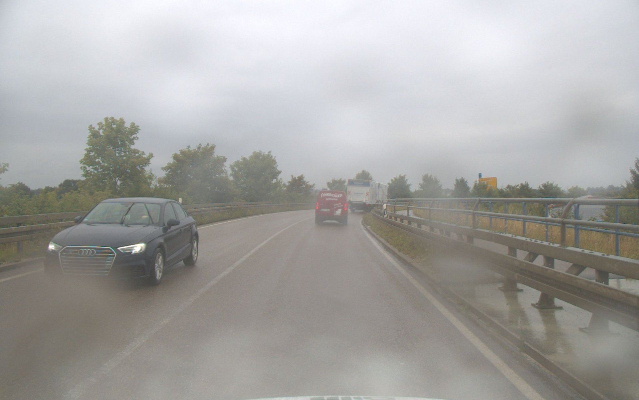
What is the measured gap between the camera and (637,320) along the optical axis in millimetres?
4766

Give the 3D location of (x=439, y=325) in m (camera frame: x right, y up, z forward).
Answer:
(1.44, -1.54, 6.76)

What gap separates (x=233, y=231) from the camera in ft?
80.4

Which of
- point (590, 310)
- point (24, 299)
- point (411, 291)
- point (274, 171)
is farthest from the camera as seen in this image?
point (274, 171)

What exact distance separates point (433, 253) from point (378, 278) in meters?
3.26

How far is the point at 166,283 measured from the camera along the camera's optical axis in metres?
9.58

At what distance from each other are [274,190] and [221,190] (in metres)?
15.3

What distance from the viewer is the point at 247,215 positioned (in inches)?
1470

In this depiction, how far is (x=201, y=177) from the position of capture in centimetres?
4135

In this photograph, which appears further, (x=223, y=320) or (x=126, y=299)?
(x=126, y=299)

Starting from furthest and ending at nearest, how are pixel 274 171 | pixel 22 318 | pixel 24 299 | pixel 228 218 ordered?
pixel 274 171 → pixel 228 218 → pixel 24 299 → pixel 22 318

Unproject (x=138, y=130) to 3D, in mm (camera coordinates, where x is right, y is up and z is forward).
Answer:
(-10023, 3401, 28960)

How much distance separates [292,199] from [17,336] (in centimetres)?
6552

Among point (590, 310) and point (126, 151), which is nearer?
point (590, 310)

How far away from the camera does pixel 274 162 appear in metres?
58.5

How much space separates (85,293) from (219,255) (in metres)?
5.62

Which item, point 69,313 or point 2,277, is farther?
point 2,277

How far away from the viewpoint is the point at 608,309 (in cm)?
518

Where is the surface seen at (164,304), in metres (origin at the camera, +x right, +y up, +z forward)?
(-2.34, -1.49, 7.83)

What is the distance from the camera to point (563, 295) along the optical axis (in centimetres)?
614

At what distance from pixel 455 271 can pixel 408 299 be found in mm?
2708

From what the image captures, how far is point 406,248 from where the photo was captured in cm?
1565

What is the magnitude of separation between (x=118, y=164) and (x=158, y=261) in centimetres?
1967
